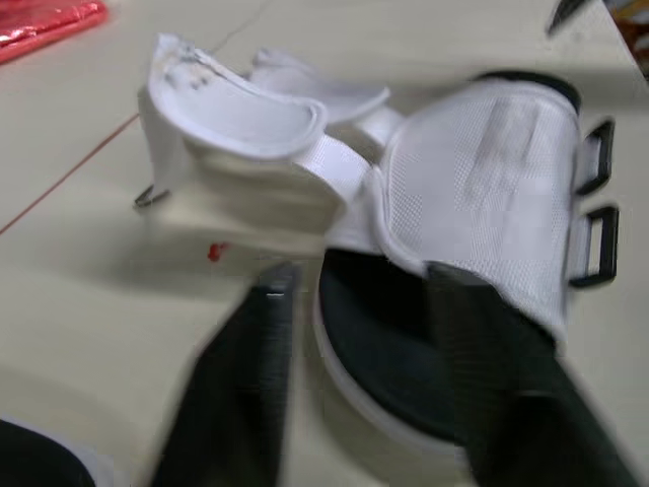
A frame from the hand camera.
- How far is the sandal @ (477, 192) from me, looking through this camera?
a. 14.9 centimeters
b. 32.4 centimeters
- a.
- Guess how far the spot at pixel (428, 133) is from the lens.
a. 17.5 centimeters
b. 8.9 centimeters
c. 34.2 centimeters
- a.
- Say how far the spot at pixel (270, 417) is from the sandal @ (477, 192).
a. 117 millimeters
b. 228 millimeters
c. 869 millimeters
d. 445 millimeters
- a.
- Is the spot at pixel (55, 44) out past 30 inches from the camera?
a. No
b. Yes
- a.
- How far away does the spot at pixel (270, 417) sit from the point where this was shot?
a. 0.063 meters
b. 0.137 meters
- a.
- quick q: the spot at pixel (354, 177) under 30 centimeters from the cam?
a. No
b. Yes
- b.
